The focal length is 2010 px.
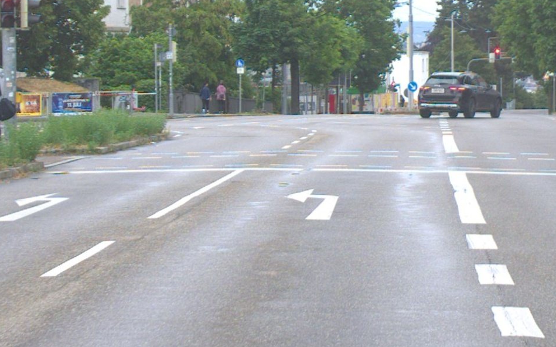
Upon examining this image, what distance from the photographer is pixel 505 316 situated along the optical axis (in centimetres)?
1266

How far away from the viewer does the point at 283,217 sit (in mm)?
20708

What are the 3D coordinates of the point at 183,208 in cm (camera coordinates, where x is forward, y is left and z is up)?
(2192, 103, -37)

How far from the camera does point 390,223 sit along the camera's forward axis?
20.1m

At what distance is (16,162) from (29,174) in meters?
0.32

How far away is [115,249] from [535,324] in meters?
5.36

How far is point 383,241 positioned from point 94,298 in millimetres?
5056

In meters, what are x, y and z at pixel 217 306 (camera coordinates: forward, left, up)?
(13.18, 0.40, -0.86)

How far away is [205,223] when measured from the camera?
774 inches

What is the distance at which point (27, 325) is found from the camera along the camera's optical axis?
38.6 ft

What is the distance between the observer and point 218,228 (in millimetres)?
19118

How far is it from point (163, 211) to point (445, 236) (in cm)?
390

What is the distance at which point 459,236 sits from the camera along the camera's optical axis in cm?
1864

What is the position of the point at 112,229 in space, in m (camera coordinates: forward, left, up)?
(18.98, 1.56, -0.52)

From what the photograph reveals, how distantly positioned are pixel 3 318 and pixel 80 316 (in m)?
0.48

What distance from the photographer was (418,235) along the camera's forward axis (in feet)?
61.5

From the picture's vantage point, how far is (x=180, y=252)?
55.1 feet
